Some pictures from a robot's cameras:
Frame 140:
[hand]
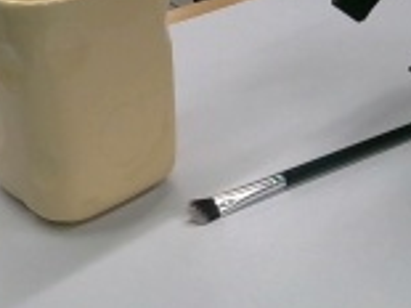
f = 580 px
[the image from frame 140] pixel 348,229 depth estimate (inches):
10.7
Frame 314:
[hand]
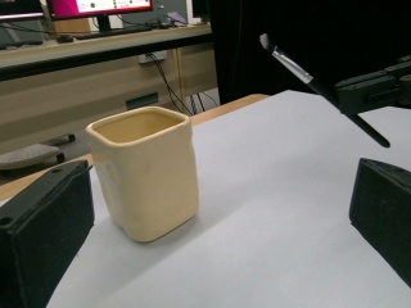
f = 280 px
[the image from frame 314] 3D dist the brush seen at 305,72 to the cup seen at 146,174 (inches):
6.1
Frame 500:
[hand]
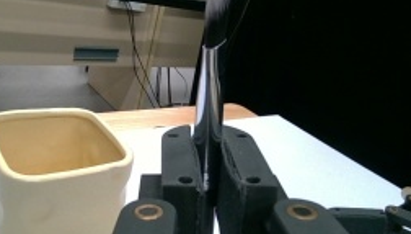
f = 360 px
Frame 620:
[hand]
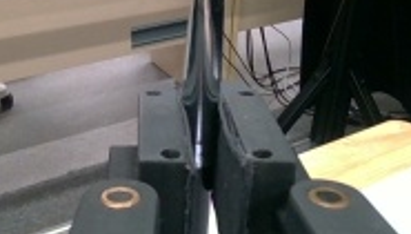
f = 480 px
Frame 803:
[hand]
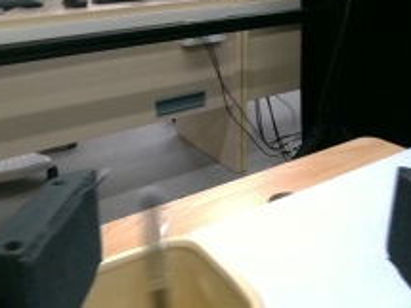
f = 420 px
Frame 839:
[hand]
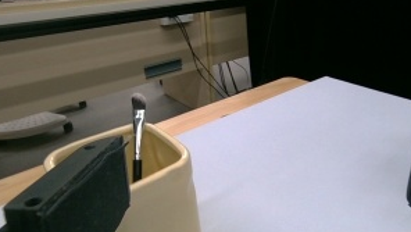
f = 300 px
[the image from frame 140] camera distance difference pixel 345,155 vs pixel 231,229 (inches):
1.9
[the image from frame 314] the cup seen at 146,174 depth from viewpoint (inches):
9.2
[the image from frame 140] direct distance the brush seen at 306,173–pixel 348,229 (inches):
1.7
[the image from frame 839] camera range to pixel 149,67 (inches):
61.7
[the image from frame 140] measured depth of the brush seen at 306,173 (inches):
12.0
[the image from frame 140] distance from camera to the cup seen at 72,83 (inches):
9.1
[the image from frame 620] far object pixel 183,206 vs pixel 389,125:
pixel 389,125
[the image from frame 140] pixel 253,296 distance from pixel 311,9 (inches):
15.9
